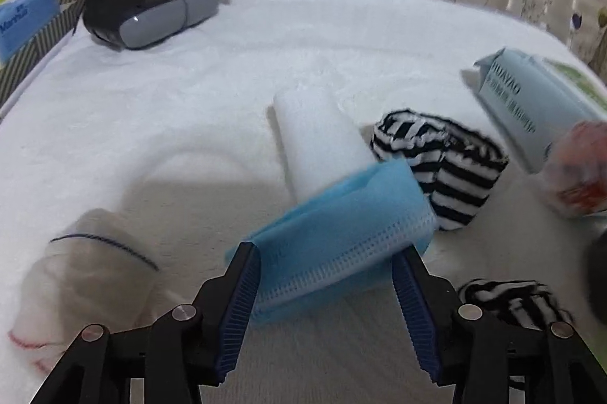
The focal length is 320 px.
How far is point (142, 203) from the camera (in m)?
0.154
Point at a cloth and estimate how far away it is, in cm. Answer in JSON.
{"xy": [454, 163], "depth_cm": 14.0}
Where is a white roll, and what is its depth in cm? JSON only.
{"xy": [326, 149], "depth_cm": 16.3}
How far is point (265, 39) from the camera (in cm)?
28.1
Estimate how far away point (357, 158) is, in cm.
16.0
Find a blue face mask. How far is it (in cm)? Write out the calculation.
Location: (332, 248)
Opposite edges: (309, 200), (355, 292)
Span in pixels = √((355 - 309)² + (292 - 200)²) = 103 px
Physical span ≈ 3.9 cm
Distance from the camera = focal length · physical span / span in pixels = 320 · 3.9 / 103 = 12.1 cm
